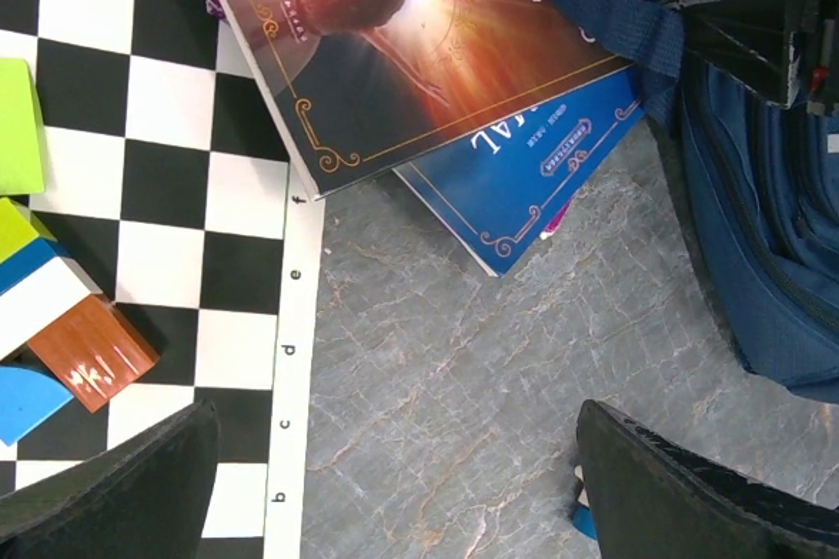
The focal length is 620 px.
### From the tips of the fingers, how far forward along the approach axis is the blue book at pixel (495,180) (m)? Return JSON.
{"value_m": 0.167}

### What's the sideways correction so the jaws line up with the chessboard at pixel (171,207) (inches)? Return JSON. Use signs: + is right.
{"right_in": -4.2}

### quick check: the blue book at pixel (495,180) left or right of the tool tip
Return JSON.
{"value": "right"}

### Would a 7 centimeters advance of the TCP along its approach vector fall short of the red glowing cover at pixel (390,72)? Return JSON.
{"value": true}

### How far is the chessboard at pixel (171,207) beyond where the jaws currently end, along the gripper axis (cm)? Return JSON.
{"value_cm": 14.8}

